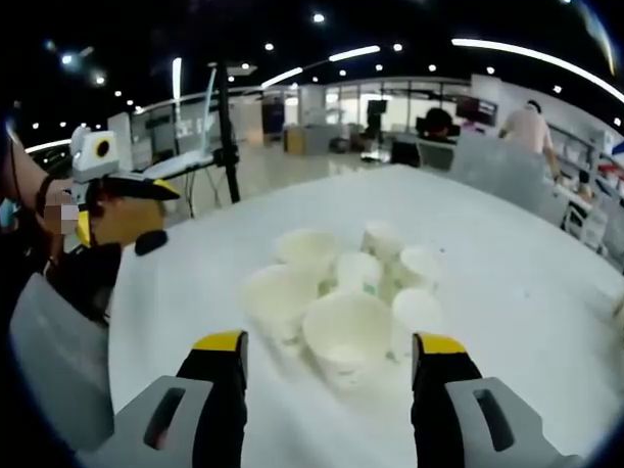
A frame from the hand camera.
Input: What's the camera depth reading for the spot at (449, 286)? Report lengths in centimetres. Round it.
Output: 28 centimetres
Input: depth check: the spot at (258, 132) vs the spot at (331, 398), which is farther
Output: The spot at (258, 132)
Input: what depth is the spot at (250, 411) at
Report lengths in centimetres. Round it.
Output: 15 centimetres
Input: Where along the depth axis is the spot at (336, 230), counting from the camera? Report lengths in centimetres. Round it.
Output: 45 centimetres
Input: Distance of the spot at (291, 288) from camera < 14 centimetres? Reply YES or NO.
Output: NO
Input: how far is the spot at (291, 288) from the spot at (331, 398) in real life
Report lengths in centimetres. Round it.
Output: 12 centimetres
